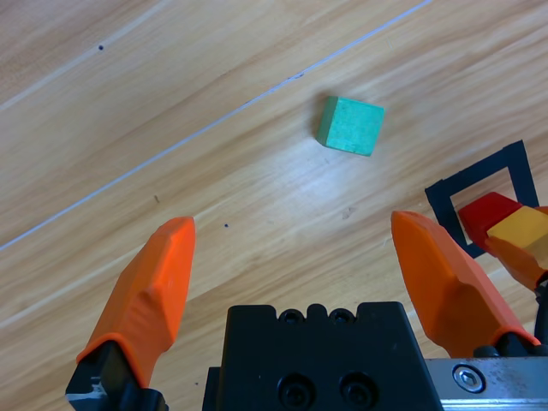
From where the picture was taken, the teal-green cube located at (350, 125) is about 27 centimetres away.
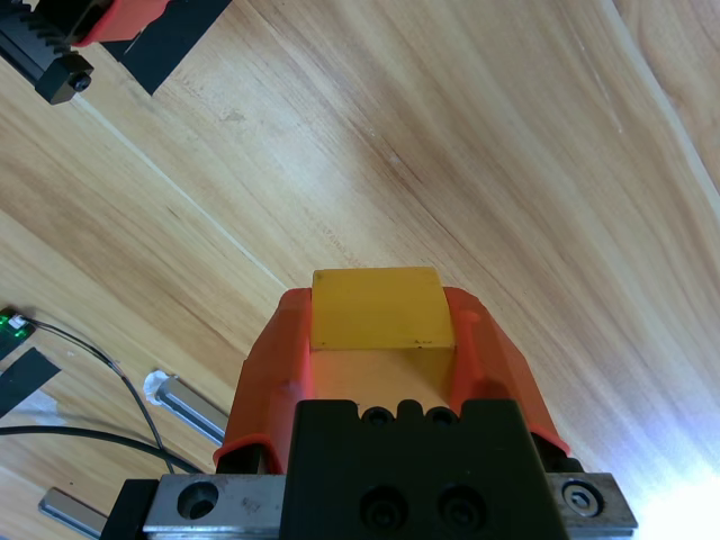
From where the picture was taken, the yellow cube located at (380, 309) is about 13 centimetres away.
